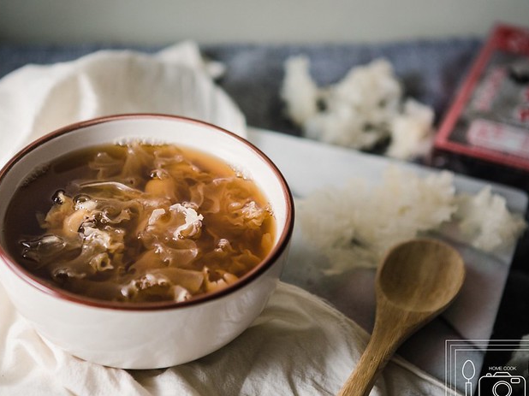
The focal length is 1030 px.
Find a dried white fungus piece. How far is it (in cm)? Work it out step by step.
Location: (399, 217)
Edges: (298, 222), (519, 215)
Size in pixels = √((519 - 298)² + (222 - 215)²) = 221 px
Physical size ≈ 11.2 cm
Depth = focal length × physical size / size in pixels = 1030 × 11.2 / 221 = 52.2 cm
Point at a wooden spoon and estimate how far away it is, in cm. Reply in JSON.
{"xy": [394, 322], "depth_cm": 45.7}
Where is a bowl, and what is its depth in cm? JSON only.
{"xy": [151, 319], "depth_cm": 38.5}
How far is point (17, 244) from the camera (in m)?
0.421
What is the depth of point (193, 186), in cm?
45.9
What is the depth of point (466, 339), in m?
0.471
